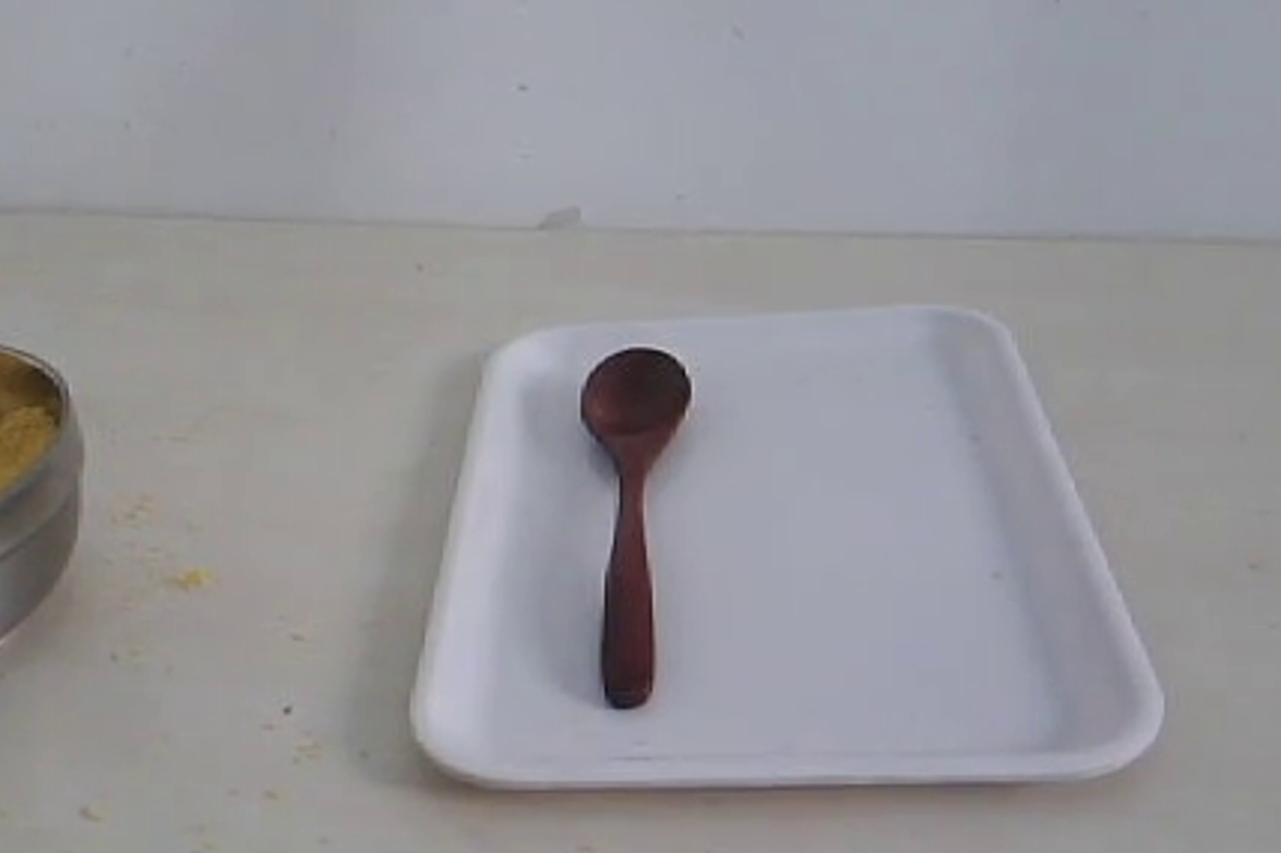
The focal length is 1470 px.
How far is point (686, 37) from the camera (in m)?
0.62
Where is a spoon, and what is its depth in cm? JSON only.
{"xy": [639, 387], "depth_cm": 52.8}
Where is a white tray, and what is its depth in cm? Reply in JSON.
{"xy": [893, 609], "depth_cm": 43.7}
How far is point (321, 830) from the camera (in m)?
0.38
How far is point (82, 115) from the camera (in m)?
0.72
